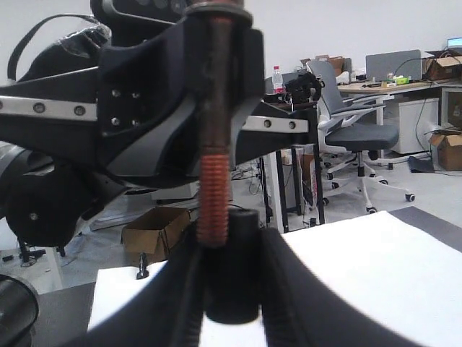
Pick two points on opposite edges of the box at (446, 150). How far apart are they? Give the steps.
True span ≈ 31.7 cm
Edge pixels: (446, 131), (446, 170)
Apparent span = 170 - 131 = 39 px
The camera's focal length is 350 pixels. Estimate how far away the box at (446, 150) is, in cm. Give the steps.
Depth = focal length * true span / apparent span = 350 * 31.7 / 39 = 284.5 cm
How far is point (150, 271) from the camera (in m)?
0.643
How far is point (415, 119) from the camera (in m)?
3.200
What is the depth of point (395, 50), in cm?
386.1
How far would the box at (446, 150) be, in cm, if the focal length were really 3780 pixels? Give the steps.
Depth = focal length * true span / apparent span = 3780 * 31.7 / 39 = 3072.5 cm
